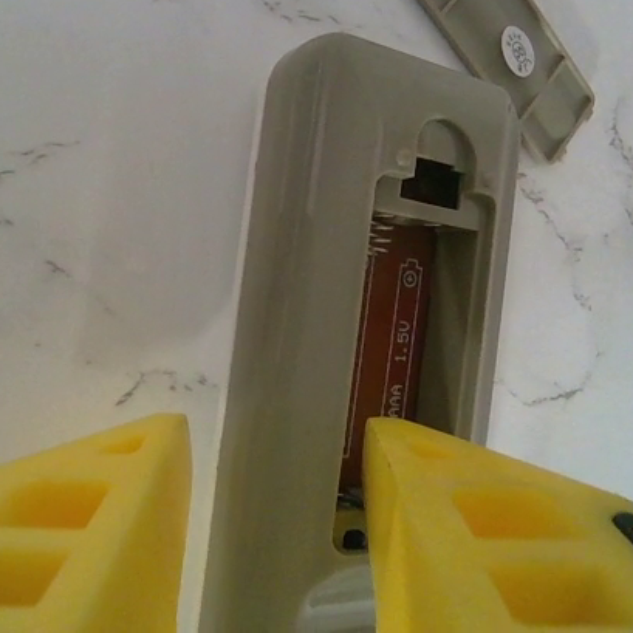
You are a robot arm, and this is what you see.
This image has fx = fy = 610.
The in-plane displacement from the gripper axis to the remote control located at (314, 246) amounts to 5 mm to the right and 31 mm up.
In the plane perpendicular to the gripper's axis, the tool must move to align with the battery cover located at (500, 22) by 46 mm to the right and 53 mm up.
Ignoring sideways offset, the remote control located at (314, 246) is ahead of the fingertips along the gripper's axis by 9 mm.
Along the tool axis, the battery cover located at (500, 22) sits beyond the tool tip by 70 mm.
